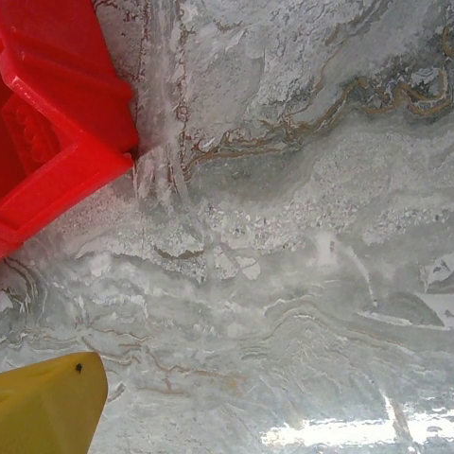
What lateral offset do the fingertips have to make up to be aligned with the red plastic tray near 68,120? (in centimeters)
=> About 10.9 centimeters to the left.
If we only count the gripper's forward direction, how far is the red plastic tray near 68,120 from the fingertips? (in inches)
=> Approx. 4.8 inches.
